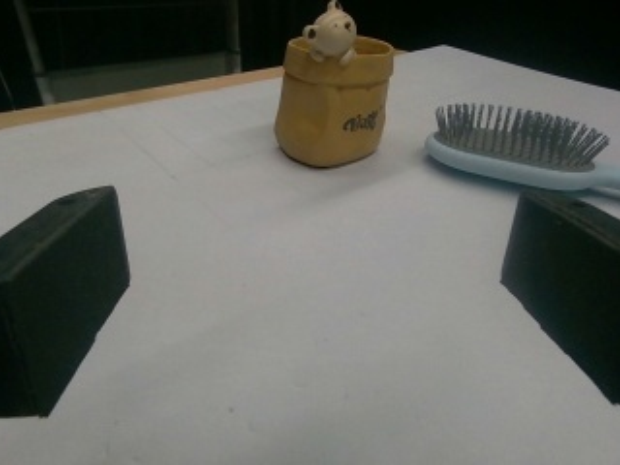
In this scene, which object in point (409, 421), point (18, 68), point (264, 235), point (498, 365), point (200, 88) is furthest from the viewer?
point (18, 68)

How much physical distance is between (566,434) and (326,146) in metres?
0.208

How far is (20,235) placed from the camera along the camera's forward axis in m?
0.067

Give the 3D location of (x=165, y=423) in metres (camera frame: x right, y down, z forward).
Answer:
(-0.050, 0.066, 0.143)

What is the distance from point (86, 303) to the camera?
0.076 m

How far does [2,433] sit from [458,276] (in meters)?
0.202

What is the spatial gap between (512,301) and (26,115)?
420 millimetres

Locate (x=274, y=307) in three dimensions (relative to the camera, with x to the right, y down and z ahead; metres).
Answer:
(-0.017, 0.034, 0.191)

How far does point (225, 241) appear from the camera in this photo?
0.751 ft

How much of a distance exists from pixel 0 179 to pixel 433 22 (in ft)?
4.395

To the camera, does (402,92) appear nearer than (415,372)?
No

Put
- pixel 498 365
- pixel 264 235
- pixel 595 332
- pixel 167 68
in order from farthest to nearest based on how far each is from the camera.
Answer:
pixel 167 68 → pixel 264 235 → pixel 498 365 → pixel 595 332

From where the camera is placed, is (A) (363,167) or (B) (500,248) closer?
(B) (500,248)

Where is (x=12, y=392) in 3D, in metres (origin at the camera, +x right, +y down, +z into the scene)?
(-0.045, 0.024, 0.061)

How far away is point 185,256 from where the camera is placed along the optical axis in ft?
0.705

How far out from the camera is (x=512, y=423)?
154 millimetres

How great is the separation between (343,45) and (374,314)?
16.3 centimetres

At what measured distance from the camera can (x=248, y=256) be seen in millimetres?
219

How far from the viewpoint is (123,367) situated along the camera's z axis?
6.26 inches

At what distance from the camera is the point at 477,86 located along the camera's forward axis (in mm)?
501

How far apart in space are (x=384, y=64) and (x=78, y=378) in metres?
0.253

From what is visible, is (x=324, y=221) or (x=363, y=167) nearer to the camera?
(x=324, y=221)

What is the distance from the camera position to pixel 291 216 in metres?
0.254
